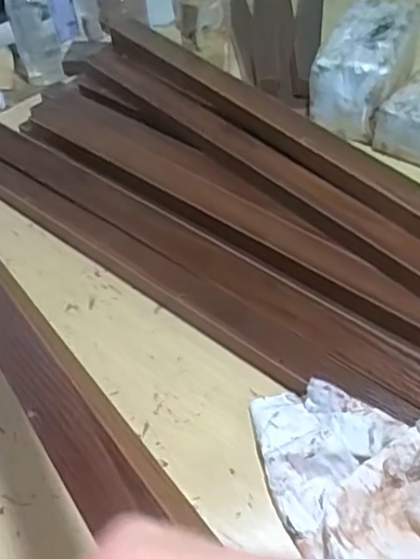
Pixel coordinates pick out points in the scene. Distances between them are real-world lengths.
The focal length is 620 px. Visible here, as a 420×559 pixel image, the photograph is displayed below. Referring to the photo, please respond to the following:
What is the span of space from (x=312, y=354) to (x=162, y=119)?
399 millimetres

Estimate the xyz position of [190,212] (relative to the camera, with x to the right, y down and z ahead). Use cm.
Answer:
(-2.2, -7.5, 71.3)

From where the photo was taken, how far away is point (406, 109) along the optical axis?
78.4 centimetres

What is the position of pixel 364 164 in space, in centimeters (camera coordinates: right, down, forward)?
(16.1, -11.9, 65.5)

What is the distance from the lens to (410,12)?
88.8 centimetres

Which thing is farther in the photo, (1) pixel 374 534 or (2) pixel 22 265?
(2) pixel 22 265

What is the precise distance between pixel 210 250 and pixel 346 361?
7.73 inches

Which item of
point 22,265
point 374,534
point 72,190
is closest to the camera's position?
point 374,534

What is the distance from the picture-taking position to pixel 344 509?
0.43 m

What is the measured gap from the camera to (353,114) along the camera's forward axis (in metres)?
0.83

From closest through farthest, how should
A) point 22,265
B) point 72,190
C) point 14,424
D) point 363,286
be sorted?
point 14,424
point 363,286
point 22,265
point 72,190

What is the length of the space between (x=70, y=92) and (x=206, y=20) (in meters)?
0.22

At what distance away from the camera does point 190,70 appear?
850mm

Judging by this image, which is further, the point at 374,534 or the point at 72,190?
the point at 72,190

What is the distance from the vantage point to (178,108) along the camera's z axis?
0.82 meters

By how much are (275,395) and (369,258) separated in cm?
17.0

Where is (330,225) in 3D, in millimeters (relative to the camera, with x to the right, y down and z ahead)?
(125, -54, 648)

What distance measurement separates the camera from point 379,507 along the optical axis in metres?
0.45

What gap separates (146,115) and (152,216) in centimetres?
18.5

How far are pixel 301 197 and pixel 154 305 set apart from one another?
0.20m

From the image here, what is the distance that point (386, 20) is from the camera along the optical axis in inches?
34.28

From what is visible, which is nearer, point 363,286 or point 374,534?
point 374,534

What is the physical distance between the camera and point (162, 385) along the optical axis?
57.9 cm
